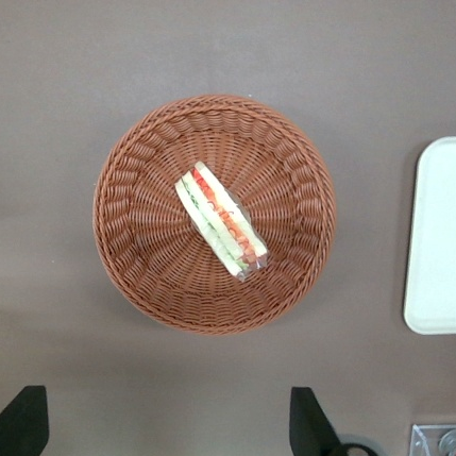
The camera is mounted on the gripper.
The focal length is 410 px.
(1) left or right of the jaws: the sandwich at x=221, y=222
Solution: Right.
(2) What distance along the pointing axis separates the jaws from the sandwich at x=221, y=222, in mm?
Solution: 307 millimeters.
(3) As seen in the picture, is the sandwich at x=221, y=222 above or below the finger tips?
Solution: Above.
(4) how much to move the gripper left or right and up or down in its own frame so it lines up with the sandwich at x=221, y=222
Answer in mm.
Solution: Right 35 millimeters, up 44 millimeters.
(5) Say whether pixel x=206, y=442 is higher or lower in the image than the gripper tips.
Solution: Lower.
